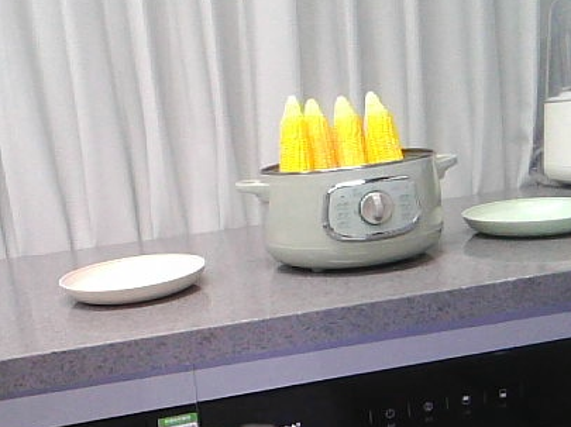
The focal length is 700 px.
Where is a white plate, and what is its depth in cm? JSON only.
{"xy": [126, 272], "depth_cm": 100.2}
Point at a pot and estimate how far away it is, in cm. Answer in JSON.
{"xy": [364, 216], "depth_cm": 84.5}
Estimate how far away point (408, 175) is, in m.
0.86
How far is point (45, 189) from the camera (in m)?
1.30
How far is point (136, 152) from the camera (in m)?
1.32
